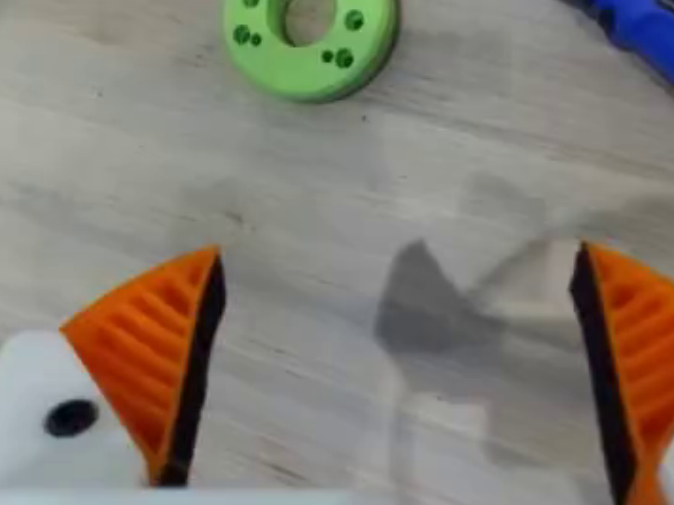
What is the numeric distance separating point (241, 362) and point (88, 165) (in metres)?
0.147

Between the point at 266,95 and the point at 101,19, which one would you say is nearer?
the point at 266,95

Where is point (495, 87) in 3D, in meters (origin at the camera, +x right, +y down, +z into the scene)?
(0.078, -0.082, 0.337)

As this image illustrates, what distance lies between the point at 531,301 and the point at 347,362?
101mm

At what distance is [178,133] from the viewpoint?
15.49 inches

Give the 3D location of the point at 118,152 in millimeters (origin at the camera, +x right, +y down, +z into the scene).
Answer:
(-125, -58, 406)

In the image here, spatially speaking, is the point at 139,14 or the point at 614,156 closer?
the point at 614,156

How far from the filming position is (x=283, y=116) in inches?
14.68

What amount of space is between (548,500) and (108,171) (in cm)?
29.8

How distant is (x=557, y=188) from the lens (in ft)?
1.079

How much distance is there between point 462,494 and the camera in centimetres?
35.0

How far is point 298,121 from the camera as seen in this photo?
14.58 inches

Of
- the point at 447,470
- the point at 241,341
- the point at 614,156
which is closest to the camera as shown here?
the point at 614,156

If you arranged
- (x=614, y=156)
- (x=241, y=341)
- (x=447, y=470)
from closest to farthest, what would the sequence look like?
(x=614, y=156) → (x=447, y=470) → (x=241, y=341)

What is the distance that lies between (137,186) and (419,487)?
22.7cm

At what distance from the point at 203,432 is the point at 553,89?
0.263 metres

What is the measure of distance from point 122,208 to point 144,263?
3.5 centimetres

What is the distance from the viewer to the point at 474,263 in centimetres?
34.4

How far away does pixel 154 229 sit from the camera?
1.315 ft

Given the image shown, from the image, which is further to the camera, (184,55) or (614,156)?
(184,55)

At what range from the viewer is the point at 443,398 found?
35.2cm

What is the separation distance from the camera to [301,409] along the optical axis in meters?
0.377

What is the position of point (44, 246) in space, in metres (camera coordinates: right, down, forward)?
(-0.173, -0.004, 0.425)
